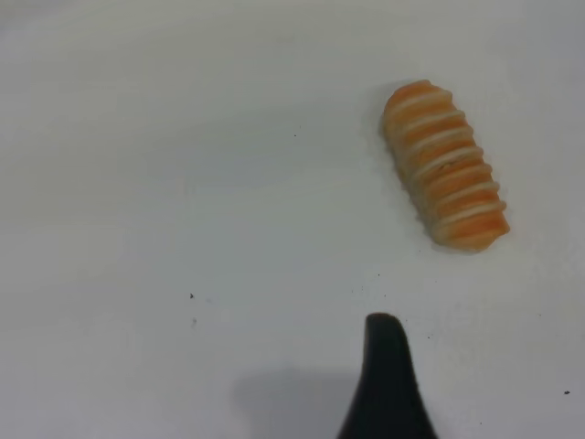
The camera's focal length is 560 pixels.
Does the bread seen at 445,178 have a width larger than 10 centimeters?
nope
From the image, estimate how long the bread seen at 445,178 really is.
14.7 centimeters
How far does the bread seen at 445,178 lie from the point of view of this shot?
43.0 centimeters
